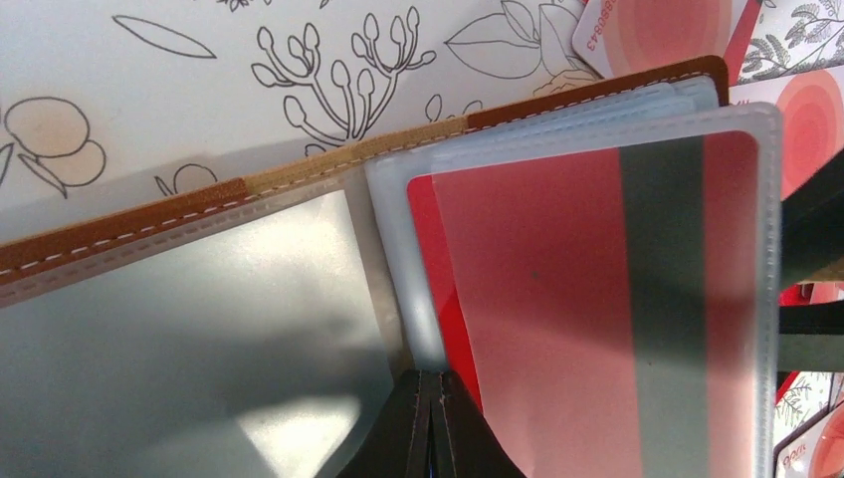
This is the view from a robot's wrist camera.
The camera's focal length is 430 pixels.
Operator: If a gradient fades the image to black at its bottom edge, which of the wallet at column 523, row 248 or the card at column 640, row 35 would be dimmed more?
Robot: the wallet
Operator: To come at the card at column 640, row 35 from its side facing away from the gripper, should you approach it from its left or right, in the camera's view?
Robot: right
Operator: If this photo were turned upside down, which would then appear higher in it: the wallet at column 523, row 248 or the card at column 640, row 35?
Robot: the wallet
